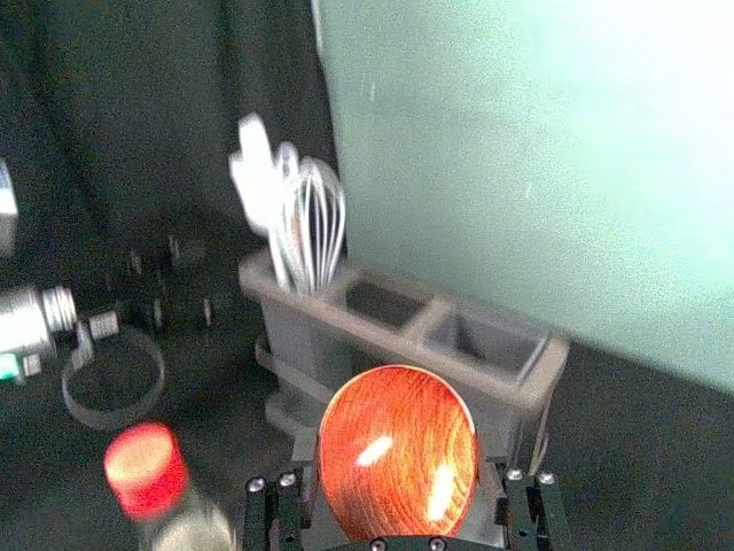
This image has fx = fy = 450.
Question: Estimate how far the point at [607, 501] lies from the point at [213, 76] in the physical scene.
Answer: A string stretched from the point at [213, 76] to the point at [607, 501] would measure 839 millimeters.

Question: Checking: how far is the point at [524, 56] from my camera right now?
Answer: The point at [524, 56] is at a depth of 679 millimeters.

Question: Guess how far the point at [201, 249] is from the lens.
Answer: The photo places the point at [201, 249] at a depth of 469 millimeters.

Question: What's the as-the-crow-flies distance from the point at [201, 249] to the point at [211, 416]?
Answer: Taking depth into account, the point at [201, 249] and the point at [211, 416] are 168 millimeters apart.

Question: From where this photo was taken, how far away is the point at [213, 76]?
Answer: The point at [213, 76] sits 804 millimeters from the camera.

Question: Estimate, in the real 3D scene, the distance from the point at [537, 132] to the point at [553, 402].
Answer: Between the point at [537, 132] and the point at [553, 402], the distance is 466 millimeters.

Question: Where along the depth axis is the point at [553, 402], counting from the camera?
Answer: The estimated depth of the point at [553, 402] from the camera is 428 millimeters.

